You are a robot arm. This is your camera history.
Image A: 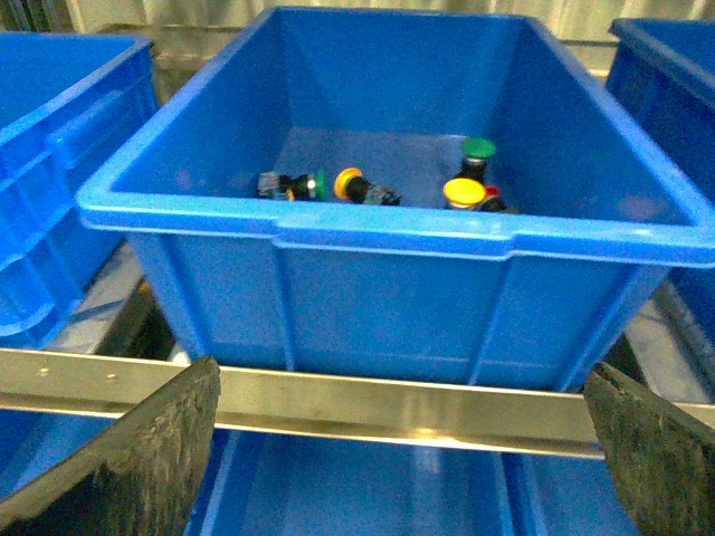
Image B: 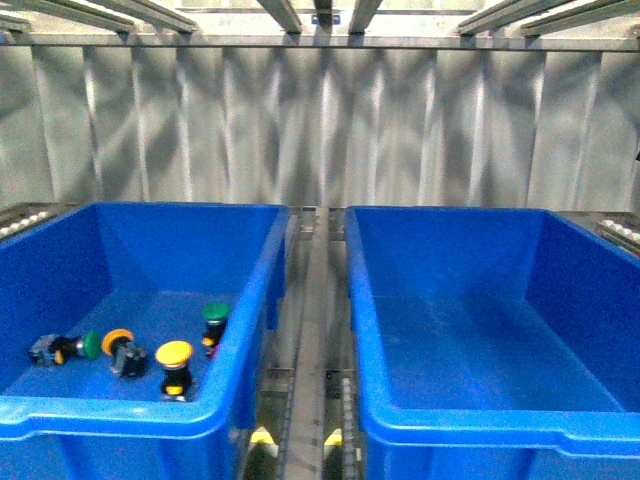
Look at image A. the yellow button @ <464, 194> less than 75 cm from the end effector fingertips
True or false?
true
